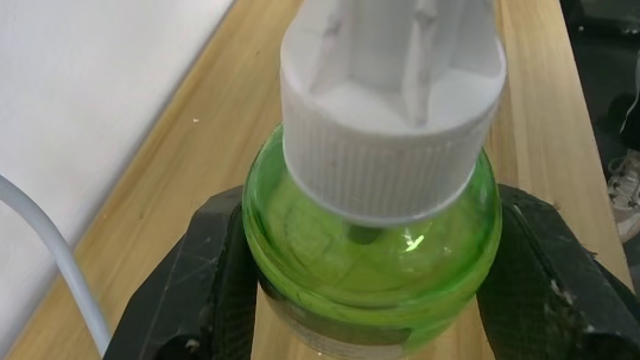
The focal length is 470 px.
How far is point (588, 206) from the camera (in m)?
0.273
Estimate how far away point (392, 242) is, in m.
0.062
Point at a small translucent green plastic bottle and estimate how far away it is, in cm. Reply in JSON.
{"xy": [366, 294], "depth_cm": 6.4}
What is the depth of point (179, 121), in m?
0.328
